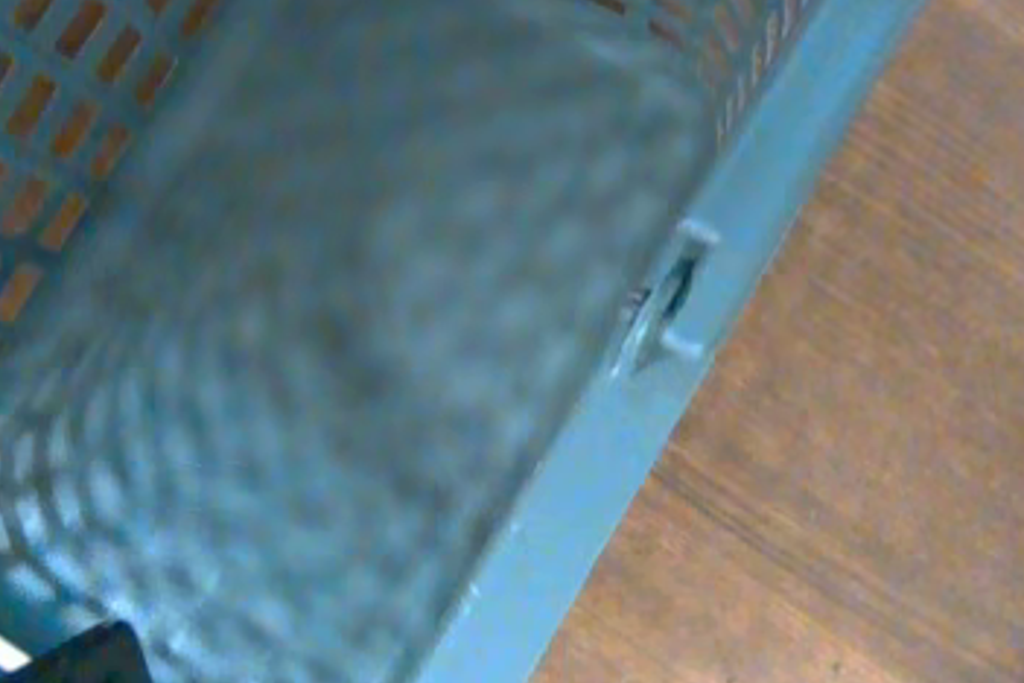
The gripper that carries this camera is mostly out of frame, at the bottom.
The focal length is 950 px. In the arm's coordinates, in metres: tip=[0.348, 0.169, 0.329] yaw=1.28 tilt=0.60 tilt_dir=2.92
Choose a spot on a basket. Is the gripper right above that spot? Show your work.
Basket: pixel (261, 129)
Where the gripper would land: (657, 518)
Gap right in the picture ≈ -0.179 m
Gap up in the picture ≈ 0.171 m
Picture right, in the arm's axes = (cos(yaw), sin(yaw)) = (cos(1.28), sin(1.28)) = (0.287, 0.958)
Picture up, in the arm's axes = (-sin(yaw), cos(yaw)) = (-0.958, 0.287)
Move = gap right × picture right + gap up × picture up = -0.179 × (0.287, 0.958) + 0.171 × (-0.958, 0.287) = (-0.215, -0.122) m
Goal = tip + move = (0.348, 0.169) + (-0.215, -0.122) = (0.133, 0.047) m
Distance to move = √((-0.215)² + (-0.122)²) = 0.247 m
Lined up (within 0.02 m)? 0.247 ≥ 0.02, so no
